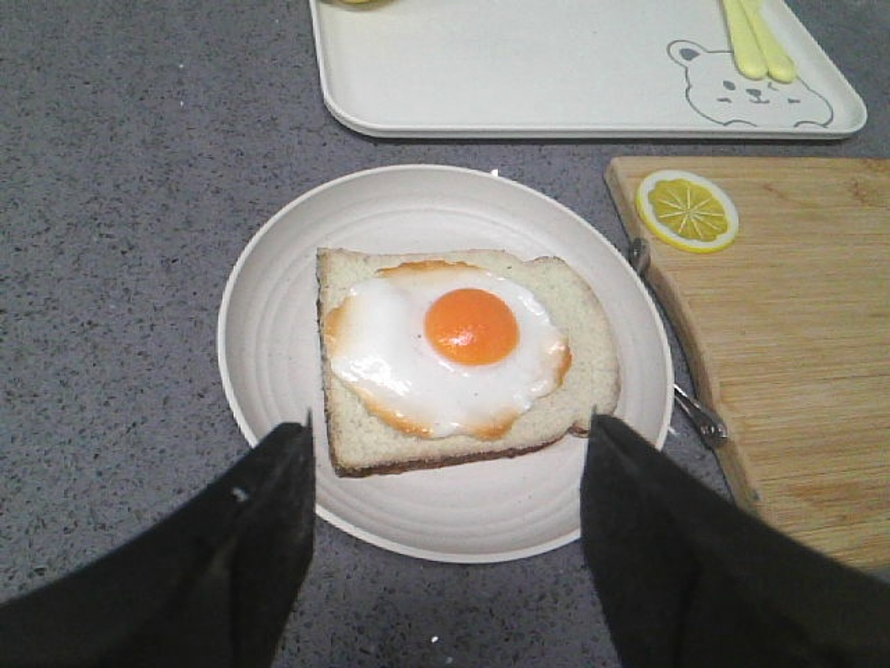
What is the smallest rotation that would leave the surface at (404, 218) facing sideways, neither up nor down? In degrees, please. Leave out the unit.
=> 56
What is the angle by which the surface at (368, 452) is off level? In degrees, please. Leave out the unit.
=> 4
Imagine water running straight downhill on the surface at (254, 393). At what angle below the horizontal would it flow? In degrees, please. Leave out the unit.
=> 50
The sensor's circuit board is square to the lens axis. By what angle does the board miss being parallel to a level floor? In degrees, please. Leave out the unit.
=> 34
